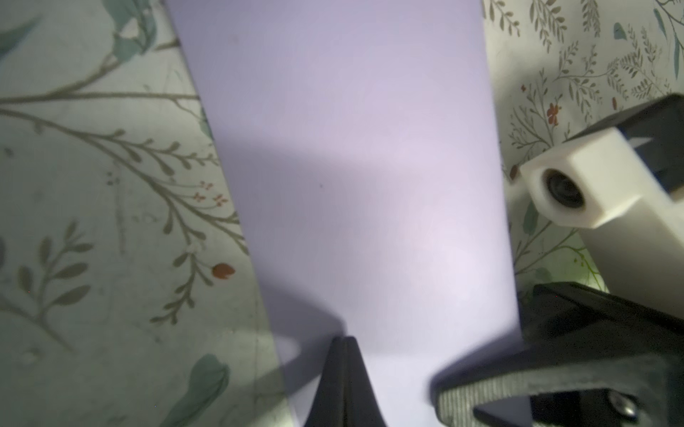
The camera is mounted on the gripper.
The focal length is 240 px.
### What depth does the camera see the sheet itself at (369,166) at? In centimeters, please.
8.6

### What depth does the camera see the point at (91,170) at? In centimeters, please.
6.5

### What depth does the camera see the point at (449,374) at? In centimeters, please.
10.6

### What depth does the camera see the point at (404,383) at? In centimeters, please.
10.2

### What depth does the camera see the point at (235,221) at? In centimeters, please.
8.0

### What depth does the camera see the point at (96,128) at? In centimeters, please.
6.5

